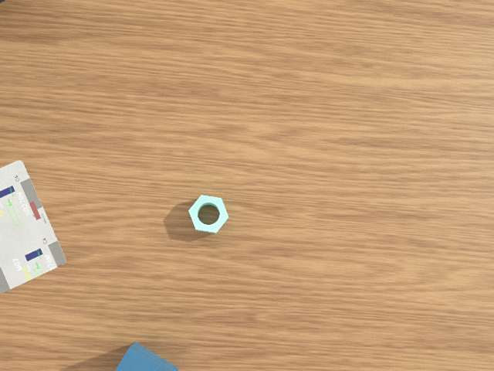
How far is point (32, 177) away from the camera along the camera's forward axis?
478 mm

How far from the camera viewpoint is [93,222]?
47.5cm

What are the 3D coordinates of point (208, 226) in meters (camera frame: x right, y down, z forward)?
(-0.029, 0.030, 0.466)

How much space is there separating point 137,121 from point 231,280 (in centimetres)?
14.0

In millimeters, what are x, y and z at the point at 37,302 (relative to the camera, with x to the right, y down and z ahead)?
(-154, 86, 465)

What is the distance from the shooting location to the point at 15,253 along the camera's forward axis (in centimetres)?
46.8

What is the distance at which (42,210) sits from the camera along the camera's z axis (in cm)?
47.4

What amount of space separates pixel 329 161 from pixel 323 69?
7.3 cm

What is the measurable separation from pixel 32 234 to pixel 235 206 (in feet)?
0.50

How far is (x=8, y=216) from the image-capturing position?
47.2 centimetres

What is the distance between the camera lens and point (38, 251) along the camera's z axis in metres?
0.47

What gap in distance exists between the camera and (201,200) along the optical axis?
468mm

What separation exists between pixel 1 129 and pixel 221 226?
0.18 metres

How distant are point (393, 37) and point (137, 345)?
0.31 meters

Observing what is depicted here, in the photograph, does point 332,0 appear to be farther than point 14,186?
Yes

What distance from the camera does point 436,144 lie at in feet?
1.63

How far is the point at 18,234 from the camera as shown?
470mm

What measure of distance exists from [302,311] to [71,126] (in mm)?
224

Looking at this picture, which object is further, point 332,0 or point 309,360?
point 332,0

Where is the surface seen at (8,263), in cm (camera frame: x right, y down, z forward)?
(-17.6, 5.8, 46.7)
